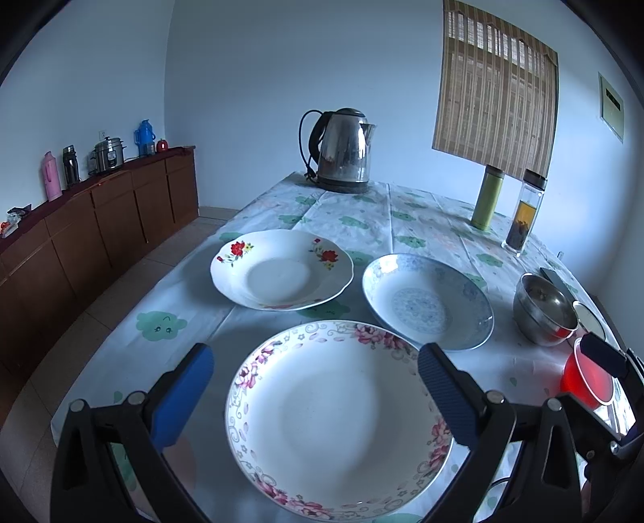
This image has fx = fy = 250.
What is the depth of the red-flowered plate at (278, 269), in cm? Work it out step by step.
Actual span: about 17.6 cm
Edge pixels: (210, 270), (353, 270)
Span in the image = 353 - 210 = 143 px
Distance from the camera = focal length * actual span / span in the image = 250 * 17.6 / 143 = 30.8 cm
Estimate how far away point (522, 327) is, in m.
0.246
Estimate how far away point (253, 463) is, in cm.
12.4
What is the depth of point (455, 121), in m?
1.409
